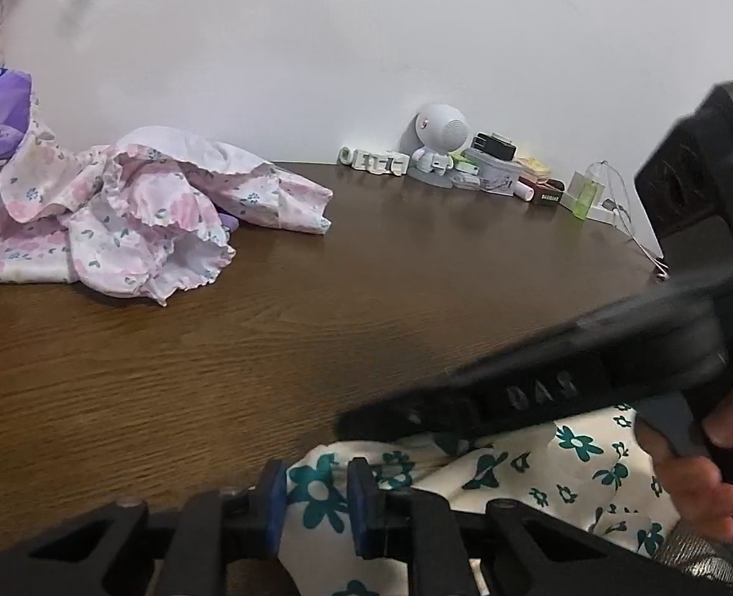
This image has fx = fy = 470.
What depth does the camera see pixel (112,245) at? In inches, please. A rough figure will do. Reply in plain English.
Relative to the camera, pixel (112,245) sits at a depth of 11in.
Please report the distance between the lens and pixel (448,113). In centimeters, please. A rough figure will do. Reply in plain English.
The estimated depth of pixel (448,113) from the camera is 70cm.
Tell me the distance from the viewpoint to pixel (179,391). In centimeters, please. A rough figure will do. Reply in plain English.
Pixel (179,391) appears at a camera distance of 22cm.
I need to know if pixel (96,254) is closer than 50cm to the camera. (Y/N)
Y.
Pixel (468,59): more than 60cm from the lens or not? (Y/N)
Y.
